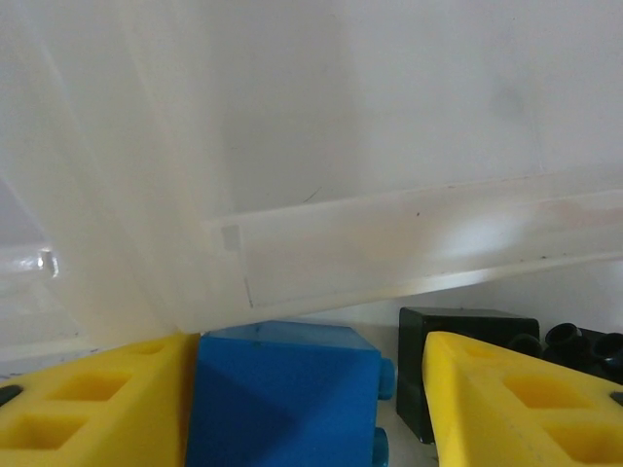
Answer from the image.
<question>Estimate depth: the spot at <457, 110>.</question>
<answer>Maybe 4.7 inches.</answer>
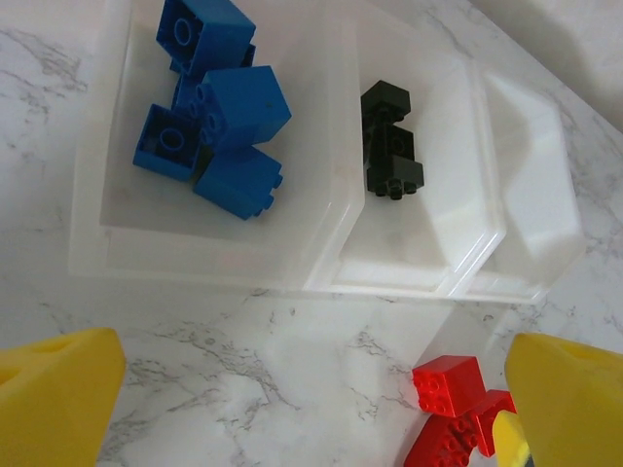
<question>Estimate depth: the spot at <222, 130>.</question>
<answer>Maybe 7.7 inches.</answer>
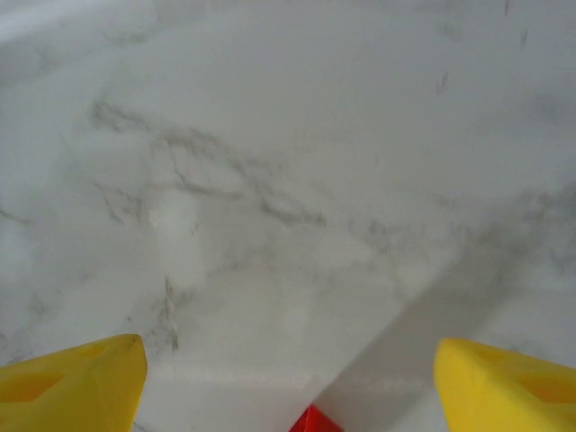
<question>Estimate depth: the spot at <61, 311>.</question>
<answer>Maybe 6.9 inches.</answer>
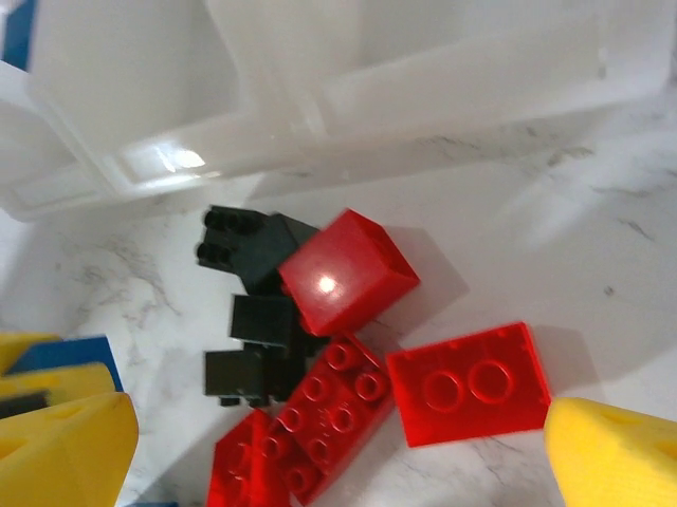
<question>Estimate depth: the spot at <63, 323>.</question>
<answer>Maybe 11.5 inches.</answer>
